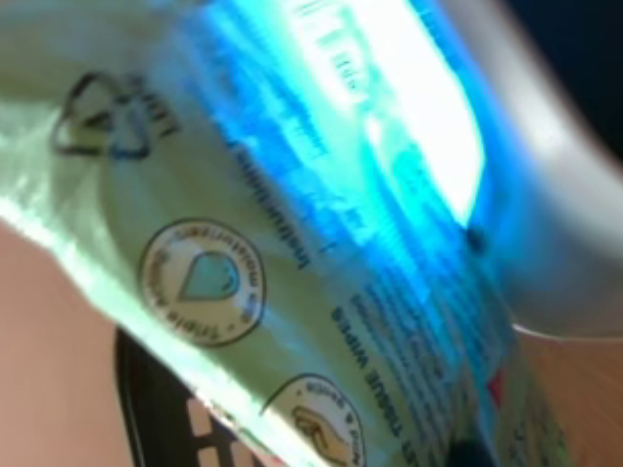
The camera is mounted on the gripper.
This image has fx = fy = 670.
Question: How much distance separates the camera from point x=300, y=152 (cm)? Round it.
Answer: 8

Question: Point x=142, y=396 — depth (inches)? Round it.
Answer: 20

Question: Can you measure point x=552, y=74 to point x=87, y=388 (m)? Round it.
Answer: 1.02

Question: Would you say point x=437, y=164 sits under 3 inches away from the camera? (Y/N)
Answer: N

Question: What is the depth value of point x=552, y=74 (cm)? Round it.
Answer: 6

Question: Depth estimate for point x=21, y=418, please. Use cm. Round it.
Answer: 101

